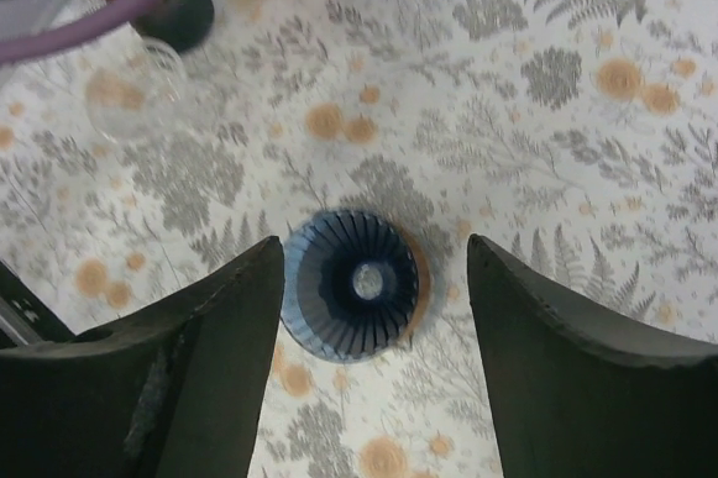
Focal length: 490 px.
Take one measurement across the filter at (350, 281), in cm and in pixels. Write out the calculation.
Actual size: about 9.4 cm
Opposite edges: (348, 361), (353, 211)
Apparent size = sqrt((353 - 348)^2 + (361 - 211)^2) = 150 px
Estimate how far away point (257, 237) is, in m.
0.491
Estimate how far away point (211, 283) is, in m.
0.103
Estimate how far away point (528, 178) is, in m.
0.451
